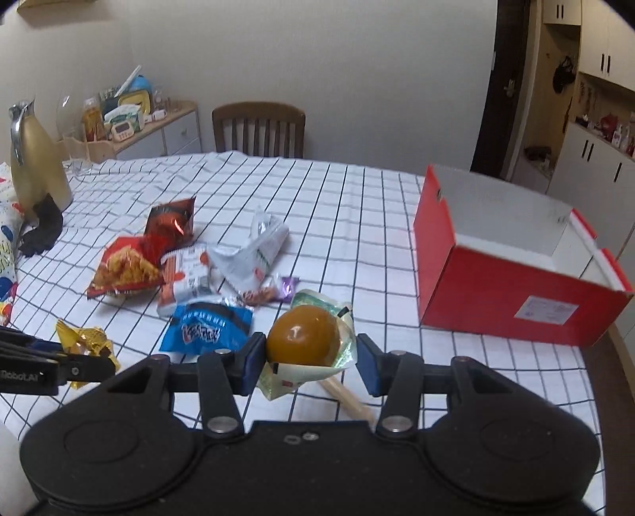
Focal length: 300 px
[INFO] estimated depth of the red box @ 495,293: 0.22 metres
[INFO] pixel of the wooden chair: 260,127
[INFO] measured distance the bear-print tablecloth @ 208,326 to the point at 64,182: not visible
